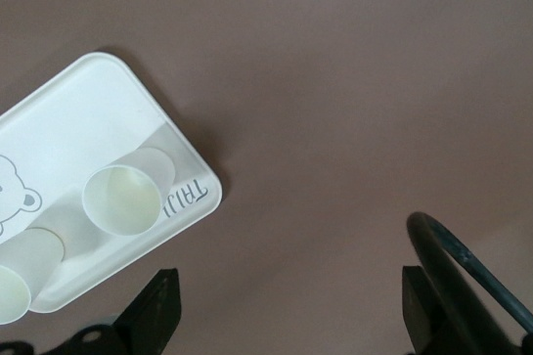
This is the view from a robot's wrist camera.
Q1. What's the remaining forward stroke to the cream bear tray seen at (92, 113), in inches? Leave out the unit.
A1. 10.3

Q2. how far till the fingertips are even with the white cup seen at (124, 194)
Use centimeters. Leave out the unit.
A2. 23.5

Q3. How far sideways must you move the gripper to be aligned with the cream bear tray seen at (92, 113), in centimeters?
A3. left by 23.3

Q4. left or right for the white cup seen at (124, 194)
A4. left

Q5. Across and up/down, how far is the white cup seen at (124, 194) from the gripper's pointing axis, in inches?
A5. left by 7.4; down by 1.2

